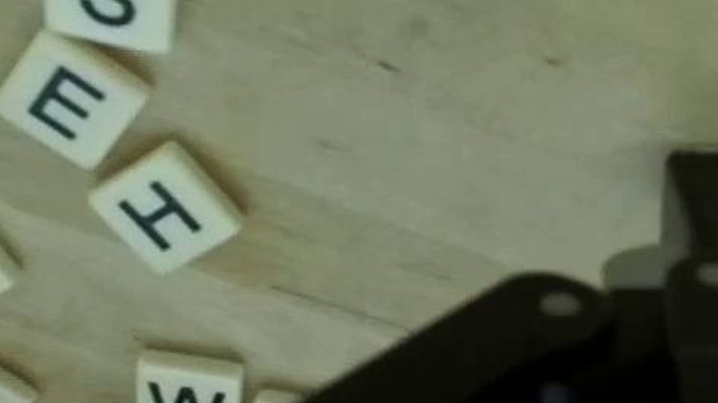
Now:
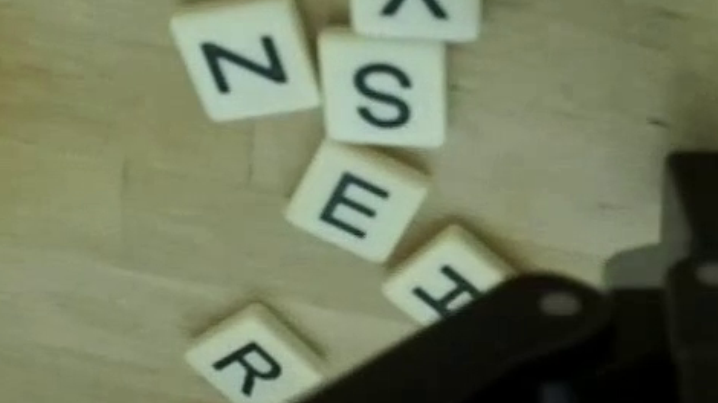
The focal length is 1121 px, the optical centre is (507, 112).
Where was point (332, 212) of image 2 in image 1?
[42, 108]
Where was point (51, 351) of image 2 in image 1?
out of view
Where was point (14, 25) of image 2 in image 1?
out of view
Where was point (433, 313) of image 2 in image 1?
[137, 231]
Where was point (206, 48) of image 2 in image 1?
out of view
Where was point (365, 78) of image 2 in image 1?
out of view
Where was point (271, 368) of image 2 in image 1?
out of view
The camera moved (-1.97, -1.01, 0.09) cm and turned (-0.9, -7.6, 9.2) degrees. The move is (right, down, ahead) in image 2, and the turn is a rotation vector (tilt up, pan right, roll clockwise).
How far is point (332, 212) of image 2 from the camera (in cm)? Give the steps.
Match in image 1: (42, 108)
Lens distortion: small
Corrected for the turn = (42, 108) rotated by (0.9, 7.6, -9.2) degrees = (211, 151)
Parallax in x = 211 - 332 = -121 px
Pixels from centre = 211 - 507 = -296 px
Depth = (focal length * move right - pixels from centre * move ahead) / parallax = (1121 * (-1.97) - (-296) * 0.09) / (-121) = (-2208.37 - (-26.64)) / (-121) = -2181.73 / (-121) = 18.0 cm
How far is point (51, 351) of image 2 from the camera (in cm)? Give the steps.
Match in image 1: out of view, so can't triangulate
Depth ≈ 20.9 cm
